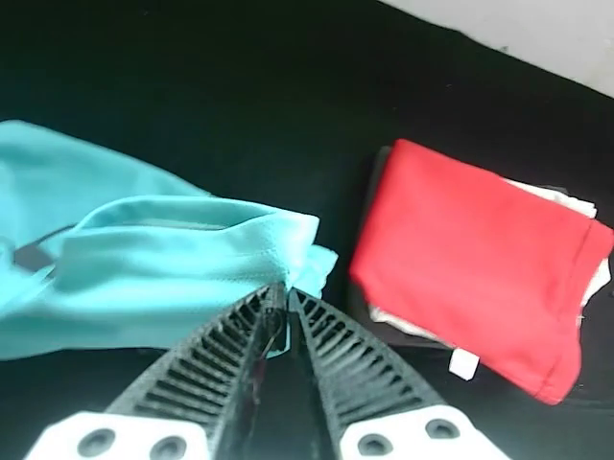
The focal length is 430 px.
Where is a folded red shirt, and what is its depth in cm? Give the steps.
Pixel: (470, 259)
Opposite edges: (360, 234), (582, 308)
Size in pixels = √((582 − 360)² + (308 − 234)²) = 234 px
Actual size ≈ 17.0 cm
Depth = focal length × actual size ÷ size in pixels = 430 × 17.0 ÷ 234 = 31.2 cm
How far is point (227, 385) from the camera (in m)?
0.090
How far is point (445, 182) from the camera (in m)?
0.316
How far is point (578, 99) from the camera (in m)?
0.431
